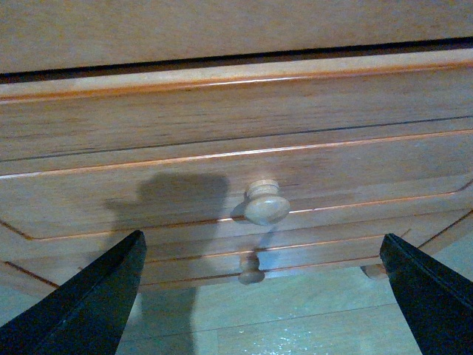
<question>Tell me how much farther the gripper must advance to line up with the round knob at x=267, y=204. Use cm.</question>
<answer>2.8 cm</answer>
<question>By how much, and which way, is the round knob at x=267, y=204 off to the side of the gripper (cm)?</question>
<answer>Right 0.5 cm</answer>
